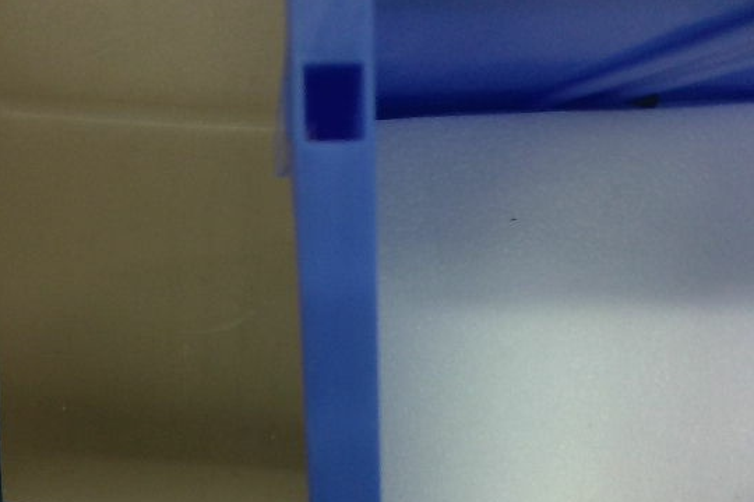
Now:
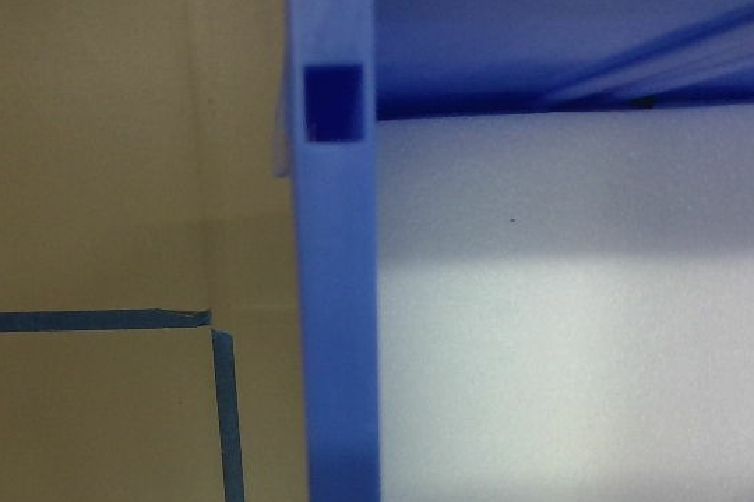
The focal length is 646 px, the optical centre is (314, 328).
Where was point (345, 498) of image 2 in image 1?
moved
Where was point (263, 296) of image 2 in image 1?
[13, 84]
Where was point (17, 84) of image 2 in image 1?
out of view
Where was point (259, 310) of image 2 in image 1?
[9, 97]
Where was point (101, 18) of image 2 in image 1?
out of view
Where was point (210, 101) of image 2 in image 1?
out of view
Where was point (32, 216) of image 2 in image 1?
out of view
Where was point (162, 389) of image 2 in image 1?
out of view
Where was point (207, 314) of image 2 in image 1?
out of view
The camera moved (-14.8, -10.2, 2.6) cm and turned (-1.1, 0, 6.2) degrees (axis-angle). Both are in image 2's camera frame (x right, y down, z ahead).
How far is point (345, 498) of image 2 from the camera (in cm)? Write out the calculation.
In image 1: it moved, so can't triangulate
Depth by eye ≈ 10.4 cm
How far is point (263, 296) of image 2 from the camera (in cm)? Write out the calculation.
In image 1: (13, 84)
Lens distortion: small
With the camera's turn undone = (13, 84) rotated by (1.1, 0, -6.2) degrees = (-15, 104)
Disparity in x = -15 − 263 = -278 px
Pixels from centre = -15 − 314 = -329 px
Depth = (focal length × move right − pixels from centre × move ahead) ÷ disparity = (646 × (-14.8) − (-329) × 2.6) ÷ (-278) = (-9560.8 − (-855.4)) ÷ (-278) = -8705.4 ÷ (-278) = 31.3 cm
